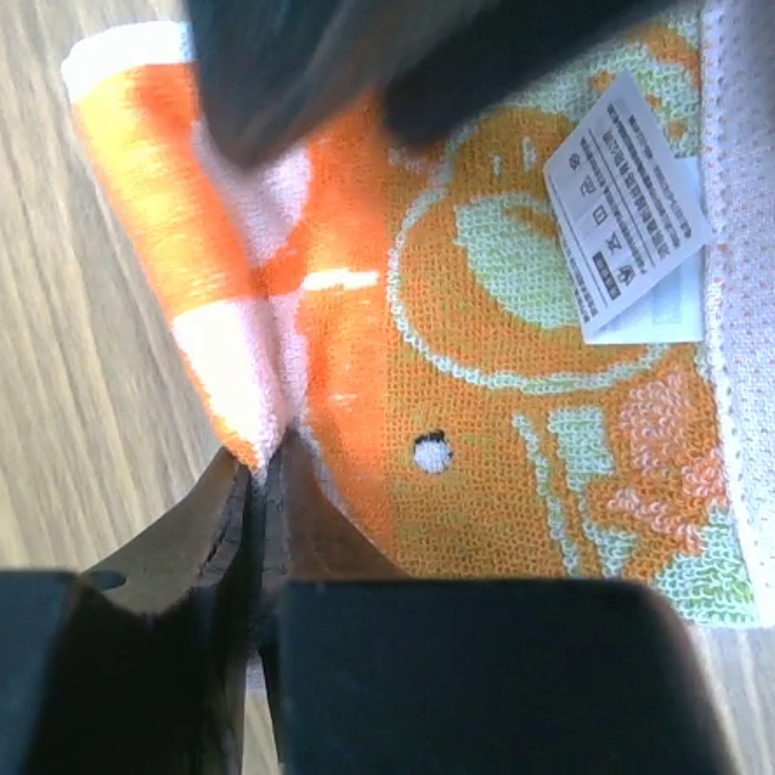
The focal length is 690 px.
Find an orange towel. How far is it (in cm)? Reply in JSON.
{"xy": [362, 294], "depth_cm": 13.5}
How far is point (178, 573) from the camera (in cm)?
7.7
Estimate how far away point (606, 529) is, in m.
0.122
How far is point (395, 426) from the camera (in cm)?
13.5
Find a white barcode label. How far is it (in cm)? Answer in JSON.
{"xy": [629, 215], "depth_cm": 11.4}
